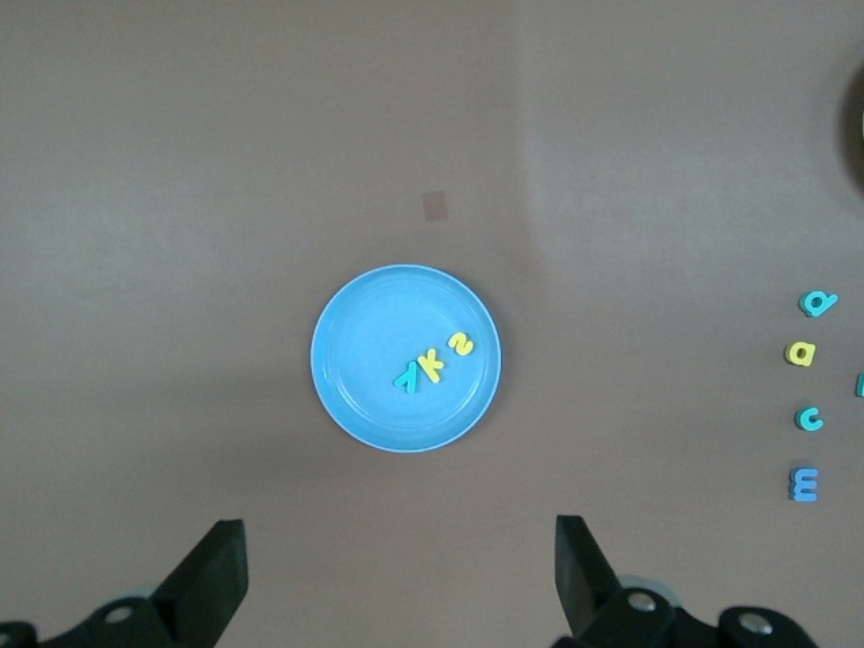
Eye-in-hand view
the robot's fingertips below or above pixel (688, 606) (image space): Above.
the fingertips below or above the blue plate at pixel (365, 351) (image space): Below.
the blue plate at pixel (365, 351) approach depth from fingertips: 39.8 cm.
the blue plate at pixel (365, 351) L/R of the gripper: Left.
